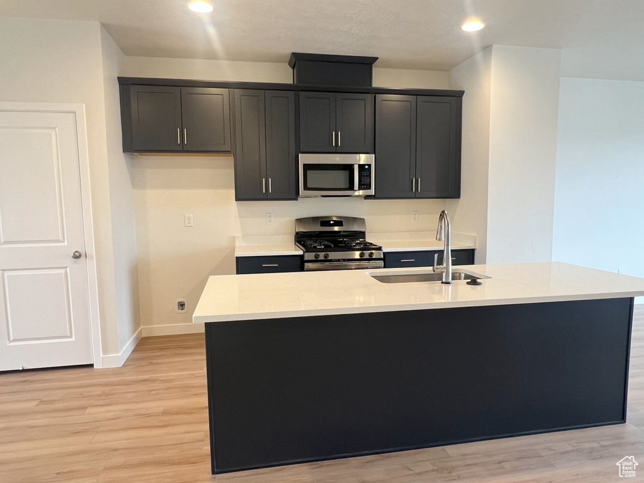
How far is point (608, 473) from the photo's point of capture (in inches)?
76.4

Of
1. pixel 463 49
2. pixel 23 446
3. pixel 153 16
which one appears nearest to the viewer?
pixel 23 446

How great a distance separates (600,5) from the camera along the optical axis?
9.20ft

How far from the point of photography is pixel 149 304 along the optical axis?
3.99 metres

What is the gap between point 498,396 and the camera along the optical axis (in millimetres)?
2191

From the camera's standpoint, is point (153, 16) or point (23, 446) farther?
point (153, 16)

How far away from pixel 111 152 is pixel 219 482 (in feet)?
8.27

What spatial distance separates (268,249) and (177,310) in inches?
45.6

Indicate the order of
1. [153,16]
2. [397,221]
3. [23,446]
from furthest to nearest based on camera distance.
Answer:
1. [397,221]
2. [153,16]
3. [23,446]

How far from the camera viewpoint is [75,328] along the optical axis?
3.23 metres

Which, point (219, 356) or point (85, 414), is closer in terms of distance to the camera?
point (219, 356)

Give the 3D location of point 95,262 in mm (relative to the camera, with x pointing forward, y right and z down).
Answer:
(3188, -1756, 164)

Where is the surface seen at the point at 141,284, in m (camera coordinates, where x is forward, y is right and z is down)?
(3.95, -1.74, 0.42)

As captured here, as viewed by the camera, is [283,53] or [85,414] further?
[283,53]

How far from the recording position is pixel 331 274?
99.5 inches

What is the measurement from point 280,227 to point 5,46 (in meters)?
2.54

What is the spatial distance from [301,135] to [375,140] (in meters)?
0.72

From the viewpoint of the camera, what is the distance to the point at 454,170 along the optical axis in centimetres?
411

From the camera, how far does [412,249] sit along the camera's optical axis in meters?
3.80

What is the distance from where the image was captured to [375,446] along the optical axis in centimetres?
210

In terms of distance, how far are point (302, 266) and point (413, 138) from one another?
1.66m

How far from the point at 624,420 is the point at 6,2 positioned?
4599mm

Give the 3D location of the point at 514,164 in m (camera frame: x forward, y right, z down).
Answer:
(3.72, 1.74, -0.70)
